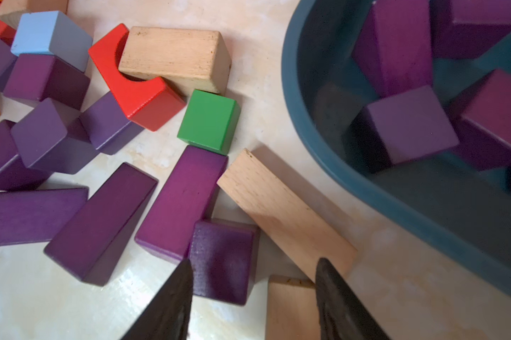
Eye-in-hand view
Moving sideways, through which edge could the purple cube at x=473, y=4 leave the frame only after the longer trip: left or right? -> left
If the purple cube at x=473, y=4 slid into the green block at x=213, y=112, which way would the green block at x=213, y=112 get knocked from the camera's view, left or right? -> left
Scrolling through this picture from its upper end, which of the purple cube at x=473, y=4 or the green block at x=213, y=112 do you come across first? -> the purple cube
